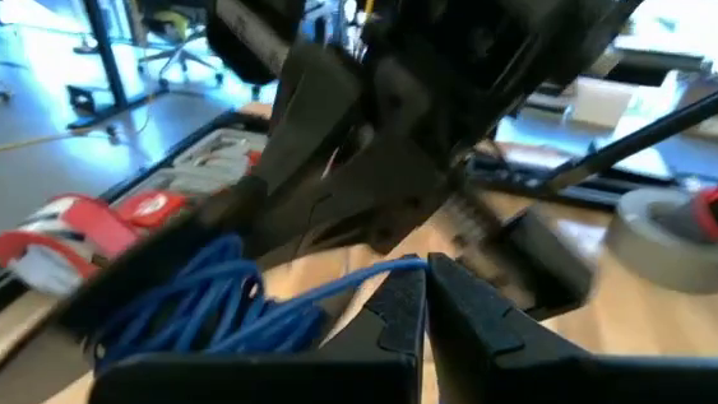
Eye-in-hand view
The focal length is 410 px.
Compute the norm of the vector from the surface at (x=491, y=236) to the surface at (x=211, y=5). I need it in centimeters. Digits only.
15.0
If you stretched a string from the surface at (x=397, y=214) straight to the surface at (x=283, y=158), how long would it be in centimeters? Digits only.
4.7
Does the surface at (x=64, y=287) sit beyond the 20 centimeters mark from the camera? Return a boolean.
True
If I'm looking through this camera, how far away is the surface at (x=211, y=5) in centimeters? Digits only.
17.6
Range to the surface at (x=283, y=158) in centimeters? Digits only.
14.4
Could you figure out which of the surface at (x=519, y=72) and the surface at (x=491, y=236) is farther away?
surface at (x=491, y=236)
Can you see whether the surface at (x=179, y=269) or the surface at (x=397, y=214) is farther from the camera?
surface at (x=397, y=214)
